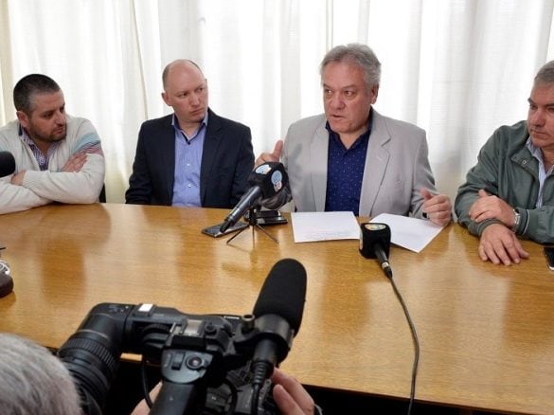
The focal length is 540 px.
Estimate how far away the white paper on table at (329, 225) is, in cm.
188.0
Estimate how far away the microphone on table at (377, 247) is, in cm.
158.7
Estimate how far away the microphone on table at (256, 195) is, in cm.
172.1
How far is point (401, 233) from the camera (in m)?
1.82
